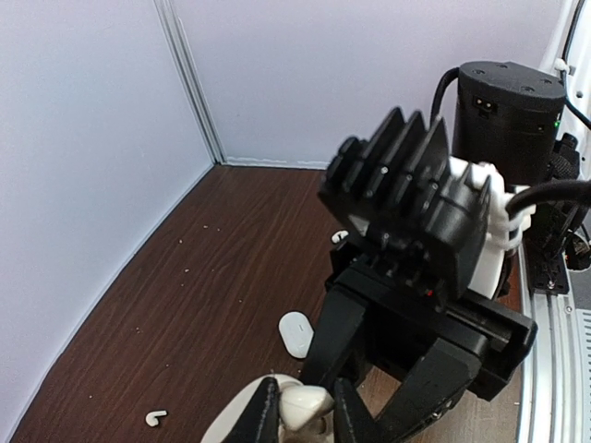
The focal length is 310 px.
Out of the point at (437, 225) and the point at (210, 154), closest to the camera is the point at (437, 225).
Straight-line distance, the point at (307, 304) to the point at (158, 17): 70.6 centimeters.
The point at (207, 305) appears at a camera distance of 46.3 centimeters.
The image puts the point at (160, 426) at a depth of 32.4 centimeters.
The estimated depth of the point at (158, 17) from the camera is 55.5 centimeters.
